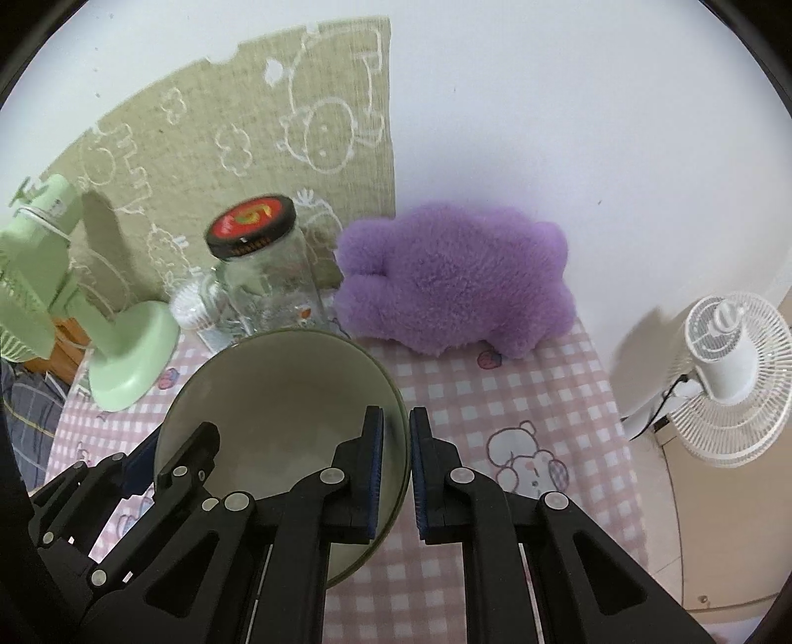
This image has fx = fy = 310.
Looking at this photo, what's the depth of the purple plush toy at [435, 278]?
23.5 cm
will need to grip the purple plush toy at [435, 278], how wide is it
12.1 cm
